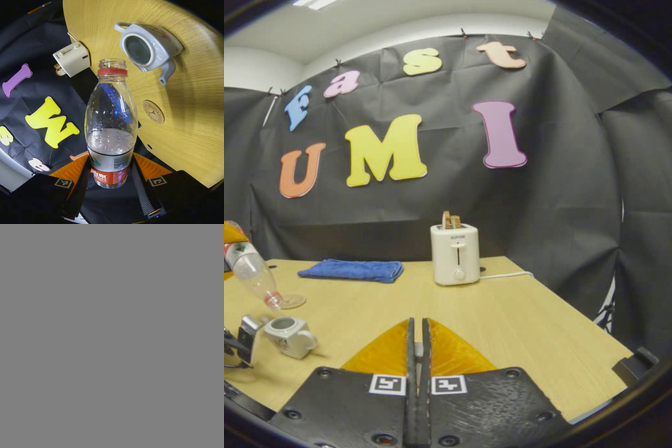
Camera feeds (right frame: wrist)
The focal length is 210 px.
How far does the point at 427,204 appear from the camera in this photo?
0.749 metres

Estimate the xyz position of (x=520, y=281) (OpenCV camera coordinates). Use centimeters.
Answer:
(20.2, 17.3, 51.8)

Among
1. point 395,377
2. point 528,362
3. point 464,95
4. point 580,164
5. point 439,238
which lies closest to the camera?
point 395,377

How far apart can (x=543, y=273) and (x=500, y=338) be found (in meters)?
0.507

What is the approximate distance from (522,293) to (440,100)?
84.6 cm

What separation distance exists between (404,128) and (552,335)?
88.6 cm

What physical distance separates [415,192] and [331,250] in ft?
1.565

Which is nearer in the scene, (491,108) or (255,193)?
(491,108)

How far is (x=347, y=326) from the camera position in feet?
1.010

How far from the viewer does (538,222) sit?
69.4cm

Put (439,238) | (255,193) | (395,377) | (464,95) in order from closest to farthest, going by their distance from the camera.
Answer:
1. (395,377)
2. (439,238)
3. (464,95)
4. (255,193)

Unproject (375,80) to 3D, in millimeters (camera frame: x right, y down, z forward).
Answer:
(-345, -875, 780)

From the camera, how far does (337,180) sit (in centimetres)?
80.3

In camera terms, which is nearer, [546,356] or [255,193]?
[546,356]

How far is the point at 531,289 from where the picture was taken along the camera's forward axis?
0.453 meters

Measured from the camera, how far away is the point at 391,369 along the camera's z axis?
0.236 feet

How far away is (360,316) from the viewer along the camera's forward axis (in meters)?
0.354

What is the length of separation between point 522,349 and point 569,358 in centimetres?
7.5

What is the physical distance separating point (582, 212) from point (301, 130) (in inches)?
56.54

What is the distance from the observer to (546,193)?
0.668 metres

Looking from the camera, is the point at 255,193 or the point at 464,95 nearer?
the point at 464,95

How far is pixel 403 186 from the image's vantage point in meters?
0.769

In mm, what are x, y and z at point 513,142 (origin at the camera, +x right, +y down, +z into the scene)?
(241, -328, 657)
